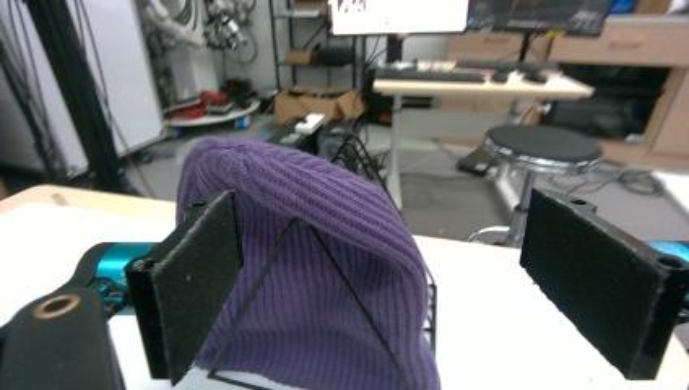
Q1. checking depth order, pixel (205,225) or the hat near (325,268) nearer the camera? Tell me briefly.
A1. pixel (205,225)

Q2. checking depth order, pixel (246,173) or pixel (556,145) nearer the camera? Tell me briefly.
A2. pixel (246,173)

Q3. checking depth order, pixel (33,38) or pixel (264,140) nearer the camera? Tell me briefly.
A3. pixel (33,38)

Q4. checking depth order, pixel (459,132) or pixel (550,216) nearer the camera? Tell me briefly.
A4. pixel (550,216)

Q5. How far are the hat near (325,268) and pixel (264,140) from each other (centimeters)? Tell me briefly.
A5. Roughly 256.0 centimetres in a straight line.

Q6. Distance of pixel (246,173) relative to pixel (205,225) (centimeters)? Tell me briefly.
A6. Somewhere around 11.2 centimetres.

